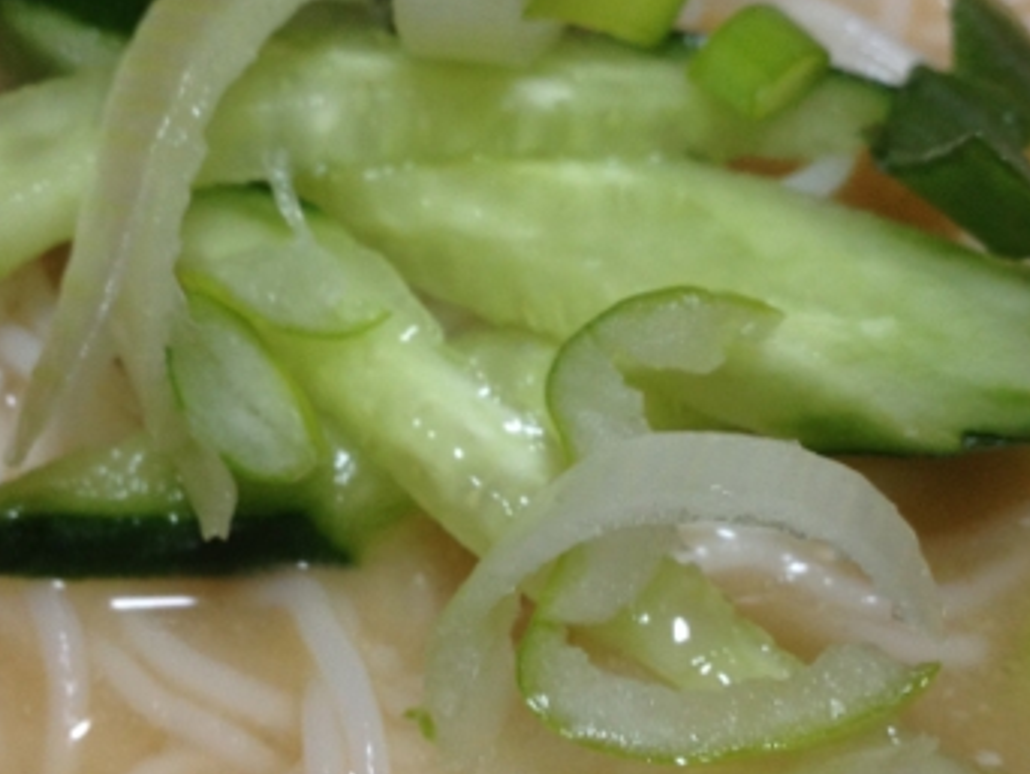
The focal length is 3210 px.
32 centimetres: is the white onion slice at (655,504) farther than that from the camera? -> Nope.
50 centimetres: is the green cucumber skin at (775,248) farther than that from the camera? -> Nope.
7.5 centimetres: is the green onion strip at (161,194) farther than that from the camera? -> Yep.
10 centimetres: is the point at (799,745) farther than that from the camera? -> Yep.
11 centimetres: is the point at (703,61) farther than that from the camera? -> Yep.
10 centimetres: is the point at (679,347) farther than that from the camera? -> Yep.
